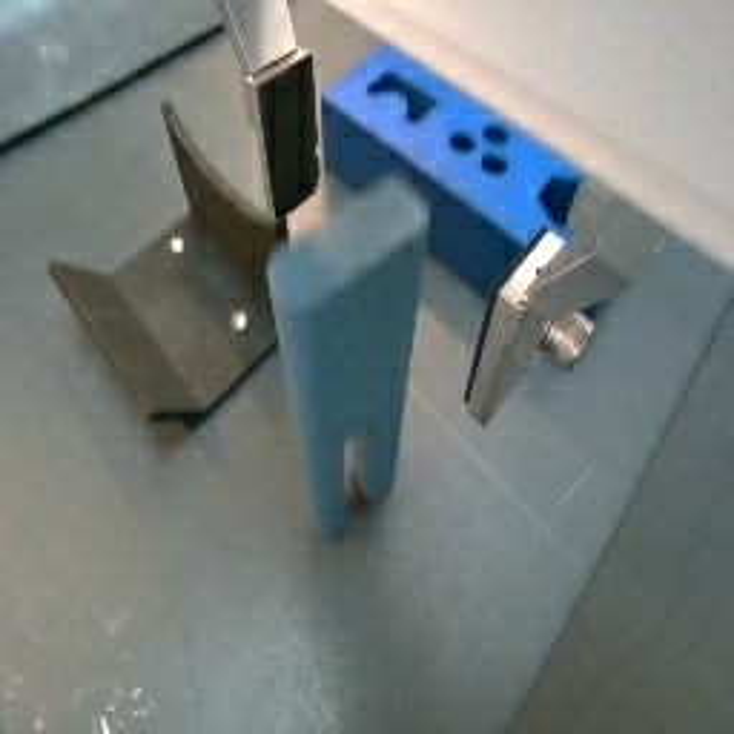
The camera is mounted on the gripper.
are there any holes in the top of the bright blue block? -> yes, its top has several holes in it.
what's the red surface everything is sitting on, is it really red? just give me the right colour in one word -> grey
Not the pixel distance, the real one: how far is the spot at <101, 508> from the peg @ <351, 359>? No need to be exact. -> 0.19 metres
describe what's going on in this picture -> a gripper with two metal fingers is open around a grey-blue piece that stands on two prongs on a grey surface. behind it there's a bright blue block with cutouts, and to the left a dark angled bracket with raised sides.
